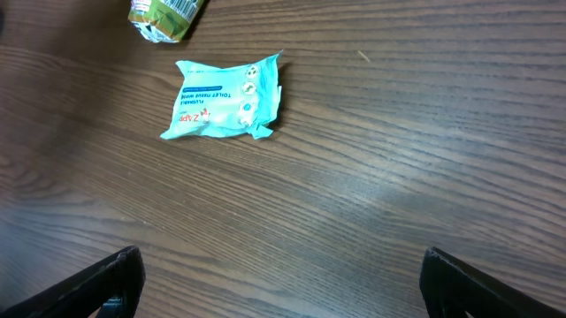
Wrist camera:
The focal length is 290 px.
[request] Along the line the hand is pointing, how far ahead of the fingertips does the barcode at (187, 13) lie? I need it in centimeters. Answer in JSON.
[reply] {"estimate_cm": 25.8}
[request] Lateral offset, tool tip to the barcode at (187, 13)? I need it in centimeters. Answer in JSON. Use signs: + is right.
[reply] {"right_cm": -9.8}
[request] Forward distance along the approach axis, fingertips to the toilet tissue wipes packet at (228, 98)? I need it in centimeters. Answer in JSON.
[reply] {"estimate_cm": 17.9}
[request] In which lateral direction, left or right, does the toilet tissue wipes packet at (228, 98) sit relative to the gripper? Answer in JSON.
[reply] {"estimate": "left"}
